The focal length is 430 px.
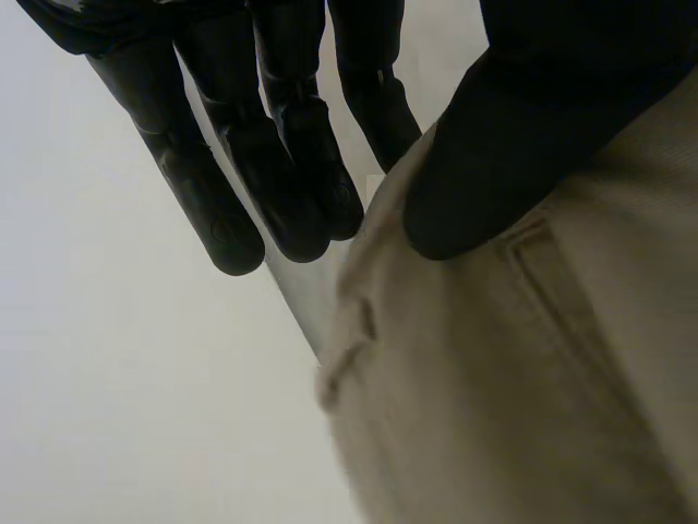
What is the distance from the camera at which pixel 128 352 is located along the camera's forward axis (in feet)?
1.913

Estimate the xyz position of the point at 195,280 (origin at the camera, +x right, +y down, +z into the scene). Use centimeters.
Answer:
(-20.2, 1.9, 56.0)

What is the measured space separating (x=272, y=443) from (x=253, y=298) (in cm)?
20.7

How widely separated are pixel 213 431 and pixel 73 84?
47.7 cm

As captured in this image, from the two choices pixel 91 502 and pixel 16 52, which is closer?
pixel 16 52

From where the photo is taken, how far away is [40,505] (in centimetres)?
63.1

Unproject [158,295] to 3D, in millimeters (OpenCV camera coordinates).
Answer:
(-253, 39, 565)

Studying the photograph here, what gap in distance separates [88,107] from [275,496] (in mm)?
569

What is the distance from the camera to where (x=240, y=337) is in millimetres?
575

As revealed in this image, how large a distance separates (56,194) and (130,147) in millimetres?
115

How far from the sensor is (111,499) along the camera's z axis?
0.629m

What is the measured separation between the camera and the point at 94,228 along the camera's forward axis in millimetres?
544

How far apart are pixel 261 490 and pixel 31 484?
0.340m

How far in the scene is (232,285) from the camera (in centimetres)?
56.4

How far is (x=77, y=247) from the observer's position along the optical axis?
550 millimetres

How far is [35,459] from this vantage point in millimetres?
616

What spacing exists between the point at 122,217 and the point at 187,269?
0.333 ft

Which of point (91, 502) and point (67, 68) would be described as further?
point (91, 502)

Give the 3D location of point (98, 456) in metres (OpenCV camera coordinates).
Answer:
(-0.365, 0.278, 0.617)

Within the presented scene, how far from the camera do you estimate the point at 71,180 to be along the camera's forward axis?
1.732 ft
